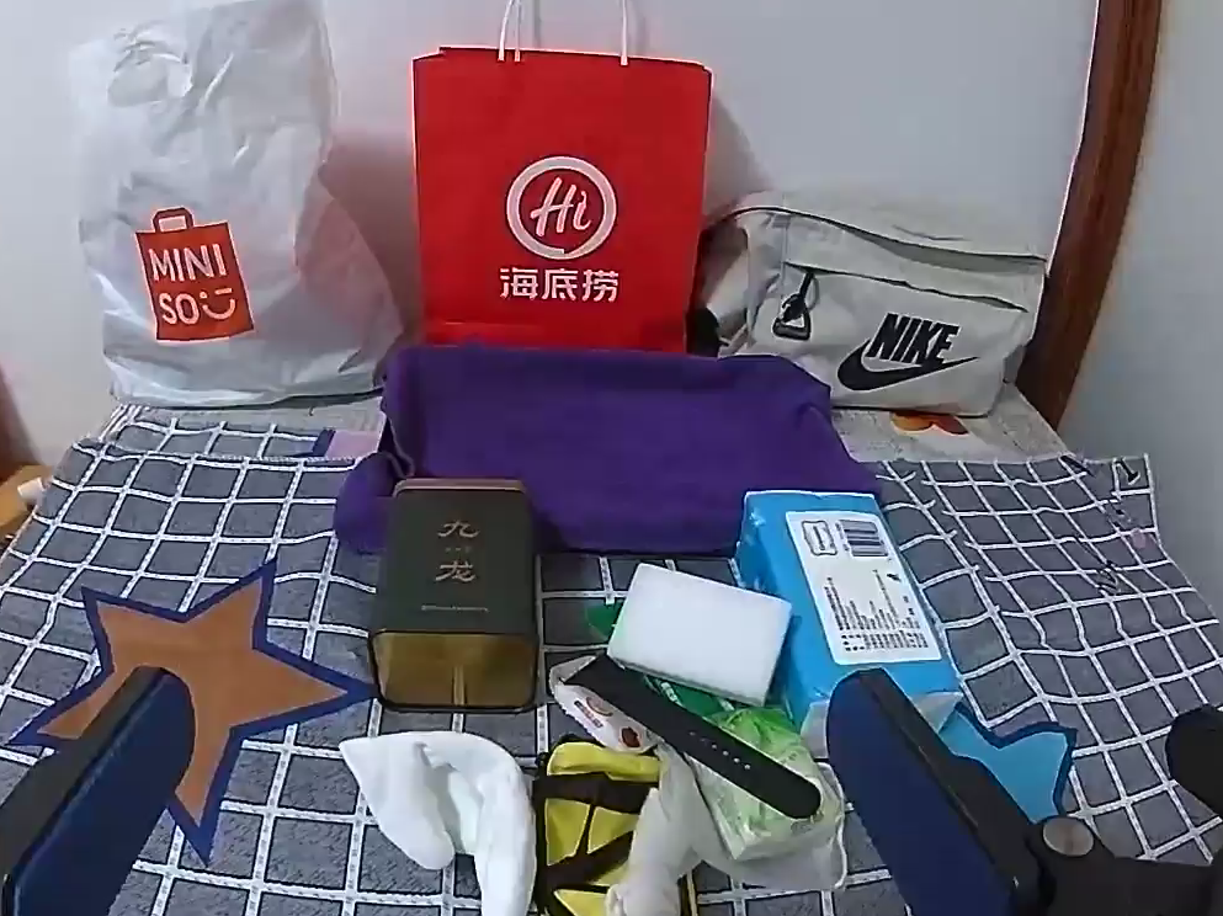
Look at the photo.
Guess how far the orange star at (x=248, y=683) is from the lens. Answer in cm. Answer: 38.1cm
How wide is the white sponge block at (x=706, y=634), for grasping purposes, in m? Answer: 0.051m
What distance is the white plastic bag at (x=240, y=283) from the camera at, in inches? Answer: 20.3in
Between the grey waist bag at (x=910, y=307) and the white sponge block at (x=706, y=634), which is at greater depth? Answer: the grey waist bag
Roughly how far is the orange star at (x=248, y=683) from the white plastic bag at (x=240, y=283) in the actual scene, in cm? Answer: 28.9cm
